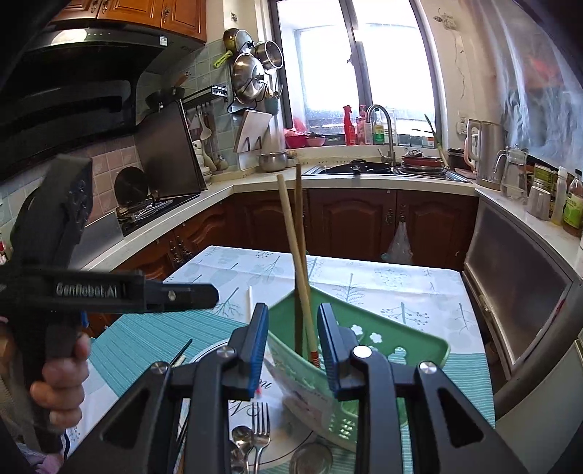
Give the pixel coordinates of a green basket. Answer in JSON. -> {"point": [411, 346]}
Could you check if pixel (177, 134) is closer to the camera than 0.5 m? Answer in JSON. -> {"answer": false}
